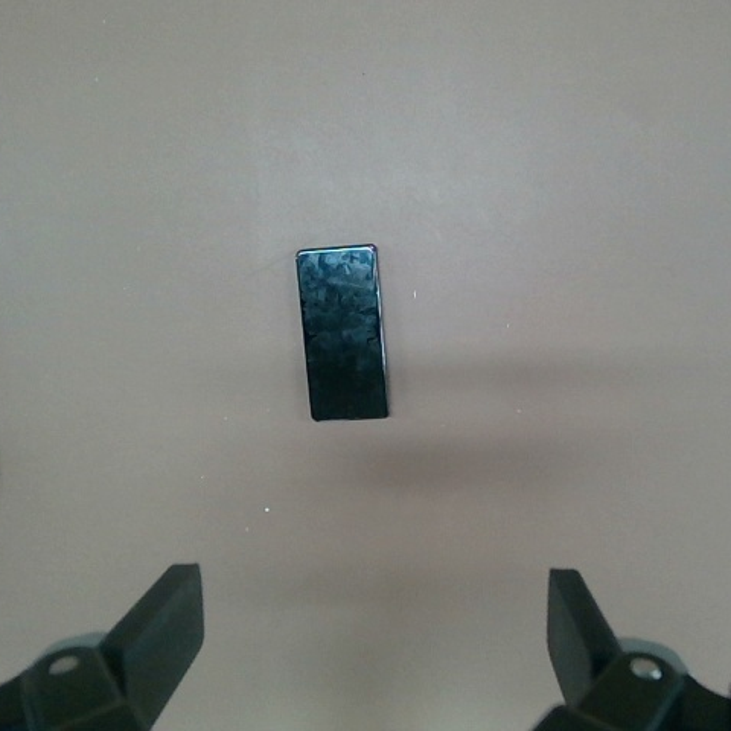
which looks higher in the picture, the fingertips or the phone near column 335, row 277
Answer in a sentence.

The phone near column 335, row 277 is higher in the picture.

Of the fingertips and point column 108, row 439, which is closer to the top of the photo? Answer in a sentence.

Point column 108, row 439 is closer to the top edge than the fingertips.

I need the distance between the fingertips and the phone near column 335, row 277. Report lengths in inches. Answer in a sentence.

The gap from the gripper tips to the phone near column 335, row 277 is around 15 inches.

